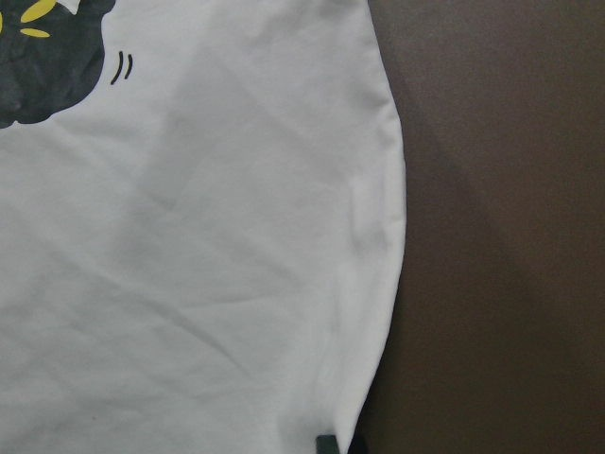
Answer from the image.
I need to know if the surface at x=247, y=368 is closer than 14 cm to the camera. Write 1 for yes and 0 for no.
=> 0
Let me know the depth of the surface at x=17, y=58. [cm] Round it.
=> It's 28 cm away.
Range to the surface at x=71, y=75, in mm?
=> Looks like 276 mm.
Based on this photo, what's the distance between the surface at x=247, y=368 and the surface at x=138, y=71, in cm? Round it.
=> My estimate is 19 cm.
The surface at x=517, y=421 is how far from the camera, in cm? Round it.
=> It's roughly 21 cm from the lens.
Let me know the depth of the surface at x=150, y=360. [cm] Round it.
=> 25 cm from the camera.
